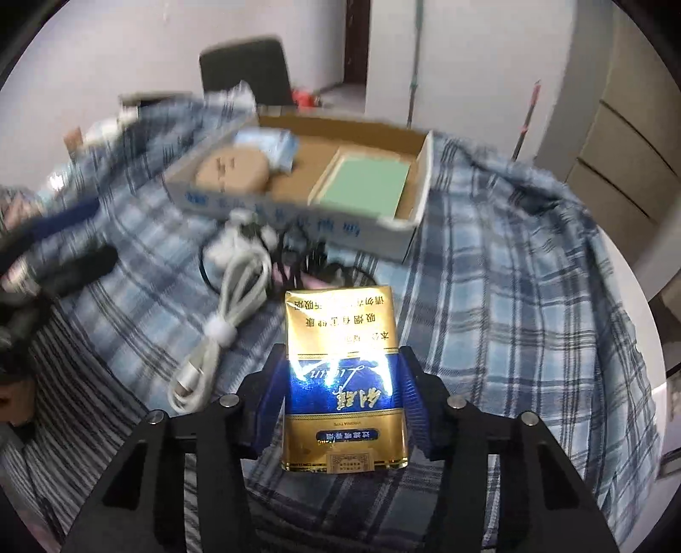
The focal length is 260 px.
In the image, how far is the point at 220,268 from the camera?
0.165m

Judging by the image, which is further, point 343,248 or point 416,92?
point 416,92

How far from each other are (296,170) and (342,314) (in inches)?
8.03

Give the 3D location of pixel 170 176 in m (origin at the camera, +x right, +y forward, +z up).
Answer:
(-0.169, 0.205, 0.108)

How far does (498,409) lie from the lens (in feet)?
0.432

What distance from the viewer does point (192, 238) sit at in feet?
0.682

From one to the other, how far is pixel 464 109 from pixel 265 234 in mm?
1301

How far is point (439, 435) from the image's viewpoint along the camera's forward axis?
63mm

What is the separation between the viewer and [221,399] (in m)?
0.074

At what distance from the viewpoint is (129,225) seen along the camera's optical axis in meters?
0.220

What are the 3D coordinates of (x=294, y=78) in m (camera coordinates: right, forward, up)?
(-0.504, 2.219, 2.303)

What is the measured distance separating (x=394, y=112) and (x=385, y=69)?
0.811 feet

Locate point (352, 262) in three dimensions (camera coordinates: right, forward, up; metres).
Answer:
(0.010, 0.196, 0.017)

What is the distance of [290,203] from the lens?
0.580 feet

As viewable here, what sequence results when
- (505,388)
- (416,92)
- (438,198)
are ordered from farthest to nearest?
(416,92) → (438,198) → (505,388)

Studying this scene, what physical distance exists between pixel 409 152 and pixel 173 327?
1.016 feet

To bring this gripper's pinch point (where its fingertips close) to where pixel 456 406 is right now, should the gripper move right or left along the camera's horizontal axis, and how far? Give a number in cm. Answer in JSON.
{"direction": "right", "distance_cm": 3.6}

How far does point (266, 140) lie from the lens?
24.7cm

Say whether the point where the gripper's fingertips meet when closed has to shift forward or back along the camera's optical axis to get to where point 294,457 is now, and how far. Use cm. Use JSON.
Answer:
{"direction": "back", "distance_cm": 3.7}

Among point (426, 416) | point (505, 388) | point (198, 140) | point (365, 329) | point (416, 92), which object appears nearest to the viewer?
point (426, 416)

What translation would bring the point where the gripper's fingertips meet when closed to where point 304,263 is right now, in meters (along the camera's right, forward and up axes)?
(-0.024, 0.041, 0.050)

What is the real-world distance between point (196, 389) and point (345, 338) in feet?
0.305

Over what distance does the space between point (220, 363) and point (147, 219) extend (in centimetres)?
19.8

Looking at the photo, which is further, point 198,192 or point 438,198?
point 438,198

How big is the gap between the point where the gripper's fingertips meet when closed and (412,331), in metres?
0.059

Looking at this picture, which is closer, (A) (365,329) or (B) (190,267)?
(A) (365,329)

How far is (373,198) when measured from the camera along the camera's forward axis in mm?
213
